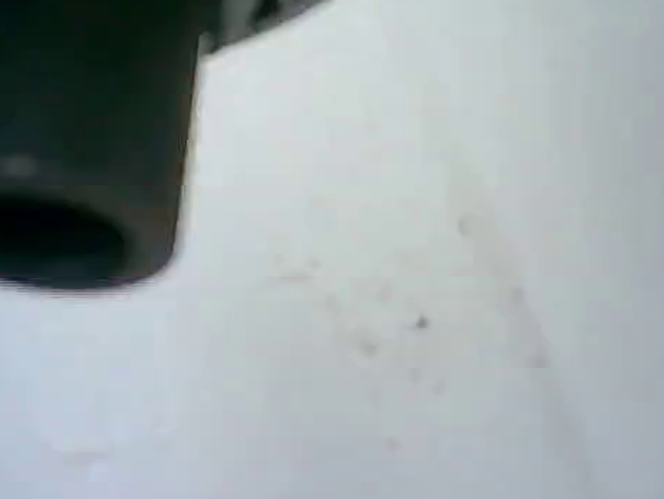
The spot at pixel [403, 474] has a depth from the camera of 234 millimetres.
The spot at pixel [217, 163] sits 223 millimetres from the camera.
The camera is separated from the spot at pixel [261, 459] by 241 millimetres.
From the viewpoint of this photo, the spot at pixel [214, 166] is 224 millimetres away.
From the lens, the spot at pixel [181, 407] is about 243 millimetres away.
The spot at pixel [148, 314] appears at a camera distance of 238 millimetres.
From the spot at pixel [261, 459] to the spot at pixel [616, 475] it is 125 millimetres.
